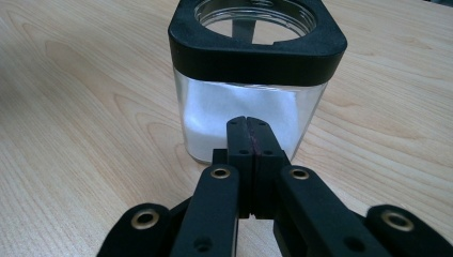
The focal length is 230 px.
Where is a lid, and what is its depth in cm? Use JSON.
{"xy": [217, 57], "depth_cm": 8.7}
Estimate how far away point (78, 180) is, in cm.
13.6
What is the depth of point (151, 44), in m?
0.245
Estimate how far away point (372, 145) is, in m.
0.164
